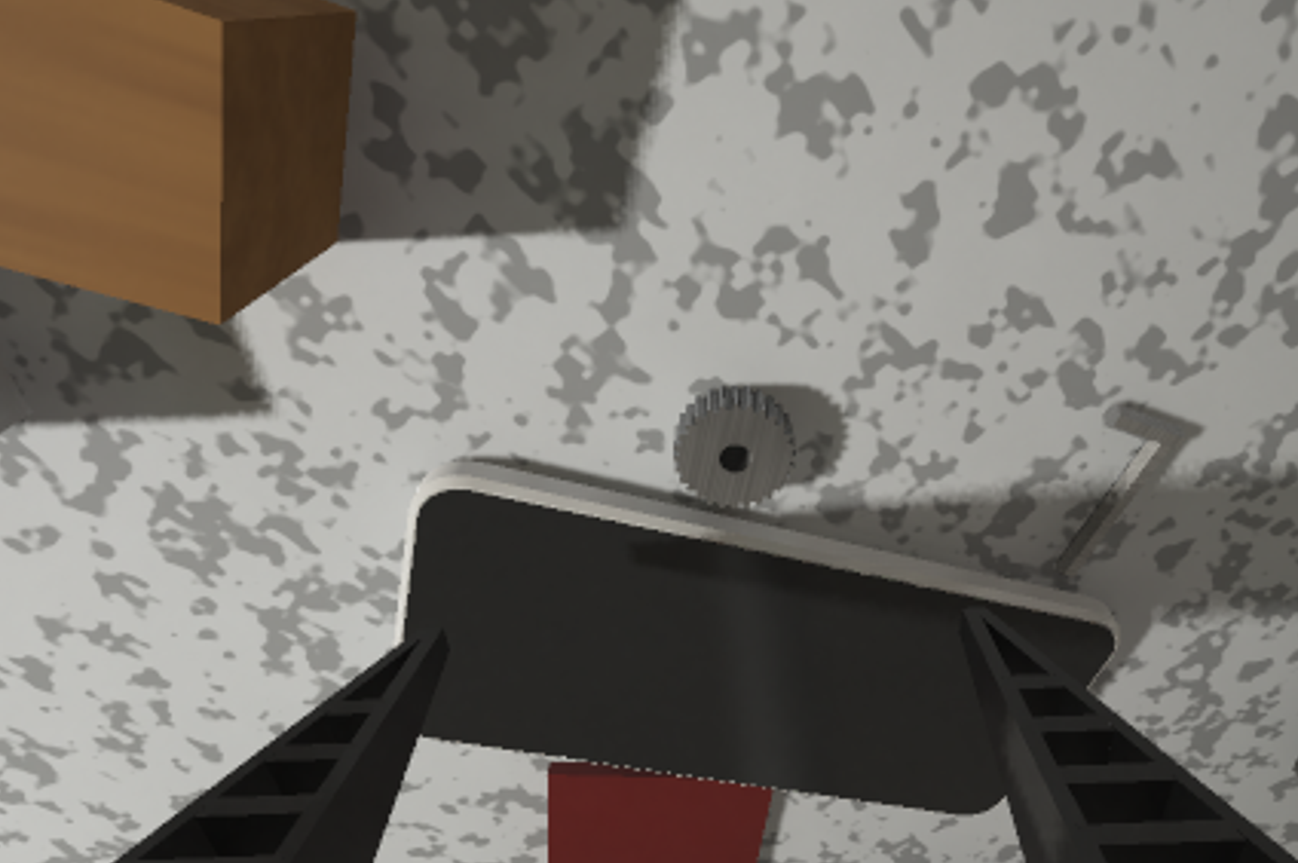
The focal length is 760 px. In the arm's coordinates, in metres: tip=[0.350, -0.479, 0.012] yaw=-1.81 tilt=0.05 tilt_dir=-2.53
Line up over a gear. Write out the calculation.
Gear: pixel (736, 466)
Where the gripper would land: (703, 528)
Gap right in the image ≈ 0.006 m
Gap up in the image ≈ 0.013 m
Image right, in the arm's axes = (cos(yaw), sin(yaw)) = (cos(-1.81), sin(-1.81)) = (-0.237, -0.972)
Image up, in the arm's axes = (-sin(yaw), cos(yaw)) = (0.972, -0.237)
Move = gap right * image right + gap up * image up = 0.006 * (-0.237, -0.972) + 0.013 * (0.972, -0.237) = (0.011, -0.009) m
Target = tip + move = (0.350, -0.479) + (0.011, -0.009) = (0.361, -0.488) m
Distance to move = sqrt(0.011^2 + (-0.009)^2) = 0.014 m
Already lined up (within 0.02 m)? 0.014 < 0.02, so yes
